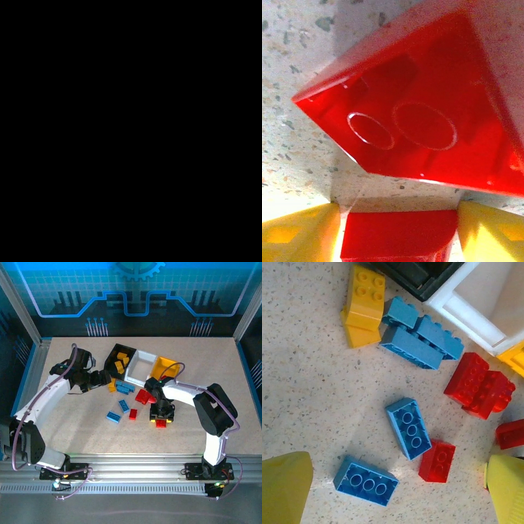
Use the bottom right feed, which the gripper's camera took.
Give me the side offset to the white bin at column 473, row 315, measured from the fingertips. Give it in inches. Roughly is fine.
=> 3in right
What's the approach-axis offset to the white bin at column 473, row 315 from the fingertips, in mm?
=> 197mm
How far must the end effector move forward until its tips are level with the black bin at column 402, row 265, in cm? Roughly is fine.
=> 18cm
